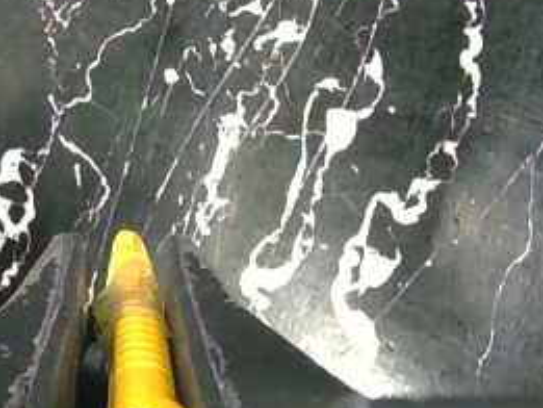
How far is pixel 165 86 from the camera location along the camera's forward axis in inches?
14.72

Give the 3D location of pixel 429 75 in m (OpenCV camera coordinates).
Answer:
(0.065, -0.055, 0.357)

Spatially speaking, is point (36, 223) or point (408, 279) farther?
point (36, 223)

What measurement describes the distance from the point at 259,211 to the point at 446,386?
10.7 centimetres

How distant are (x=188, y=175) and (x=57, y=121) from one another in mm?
70

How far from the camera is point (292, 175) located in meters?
0.37

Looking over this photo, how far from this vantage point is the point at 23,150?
386 millimetres

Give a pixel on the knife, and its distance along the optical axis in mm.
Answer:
(130, 325), 118 mm

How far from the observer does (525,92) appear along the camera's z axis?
1.156 ft

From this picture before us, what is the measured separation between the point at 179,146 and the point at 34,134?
0.07 metres

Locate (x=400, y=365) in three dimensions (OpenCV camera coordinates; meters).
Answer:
(0.053, 0.068, 0.367)

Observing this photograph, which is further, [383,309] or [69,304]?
[383,309]

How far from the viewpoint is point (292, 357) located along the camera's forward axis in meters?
0.09

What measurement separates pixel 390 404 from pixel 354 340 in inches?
13.31

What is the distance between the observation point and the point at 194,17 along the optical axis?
37.0cm

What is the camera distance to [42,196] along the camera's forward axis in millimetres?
387

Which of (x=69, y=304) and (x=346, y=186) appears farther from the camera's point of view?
(x=346, y=186)

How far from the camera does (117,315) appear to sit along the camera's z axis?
0.403 ft
